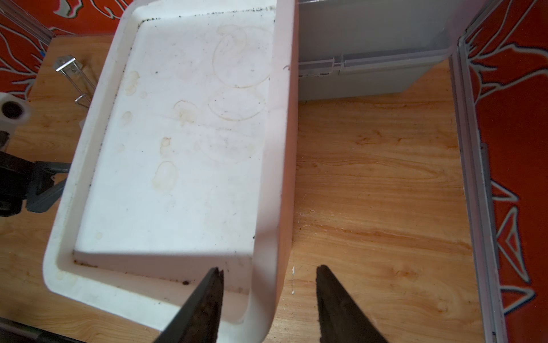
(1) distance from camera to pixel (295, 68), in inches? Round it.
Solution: 6 inches.
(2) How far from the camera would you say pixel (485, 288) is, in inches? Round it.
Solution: 12 inches.
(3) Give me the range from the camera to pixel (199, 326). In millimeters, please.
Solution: 69 millimeters.
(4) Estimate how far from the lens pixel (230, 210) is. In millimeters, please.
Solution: 141 millimeters.
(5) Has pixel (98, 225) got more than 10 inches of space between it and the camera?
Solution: No.
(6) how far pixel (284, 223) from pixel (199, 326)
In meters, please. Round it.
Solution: 0.07 meters.
